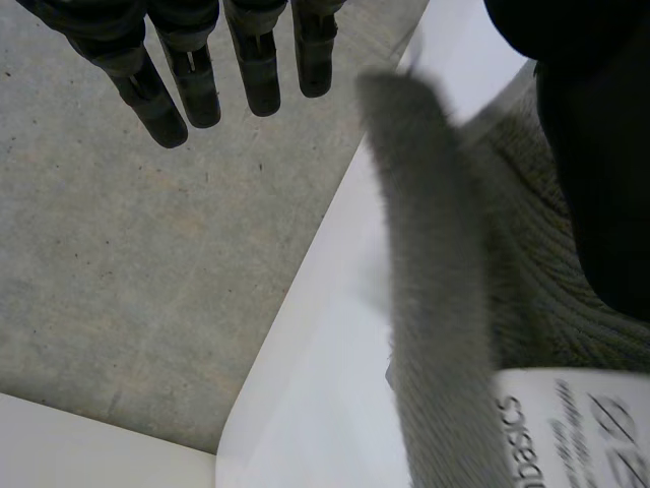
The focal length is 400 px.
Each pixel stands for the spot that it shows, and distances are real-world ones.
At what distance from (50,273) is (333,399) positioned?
1.227 ft

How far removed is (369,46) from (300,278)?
0.307 metres

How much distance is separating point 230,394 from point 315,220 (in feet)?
0.832

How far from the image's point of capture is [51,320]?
1.496 ft

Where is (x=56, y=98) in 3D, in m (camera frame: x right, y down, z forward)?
(-0.292, -0.162, 0.428)

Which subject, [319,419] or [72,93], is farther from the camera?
[72,93]

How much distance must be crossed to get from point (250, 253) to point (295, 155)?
13.6cm

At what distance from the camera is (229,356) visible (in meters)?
0.513

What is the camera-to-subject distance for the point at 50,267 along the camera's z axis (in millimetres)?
448

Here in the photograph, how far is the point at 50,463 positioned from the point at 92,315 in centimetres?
15.3

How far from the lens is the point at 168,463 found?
45.2 cm

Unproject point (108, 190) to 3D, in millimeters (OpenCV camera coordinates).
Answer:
(-249, -65, 453)

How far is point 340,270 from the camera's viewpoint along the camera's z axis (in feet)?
1.185

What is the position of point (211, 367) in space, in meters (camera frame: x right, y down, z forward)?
(-0.146, 0.154, 0.510)

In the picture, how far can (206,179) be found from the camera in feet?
1.567

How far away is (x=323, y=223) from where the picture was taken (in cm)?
50.6

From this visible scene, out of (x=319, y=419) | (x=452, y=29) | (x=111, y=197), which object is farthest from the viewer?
(x=111, y=197)

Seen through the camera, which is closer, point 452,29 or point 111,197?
point 452,29

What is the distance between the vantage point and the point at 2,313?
442mm

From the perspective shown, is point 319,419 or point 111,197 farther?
point 111,197

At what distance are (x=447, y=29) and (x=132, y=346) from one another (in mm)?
493

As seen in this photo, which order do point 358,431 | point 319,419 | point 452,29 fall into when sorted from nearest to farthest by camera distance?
point 358,431, point 319,419, point 452,29

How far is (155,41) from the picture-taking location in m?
0.445
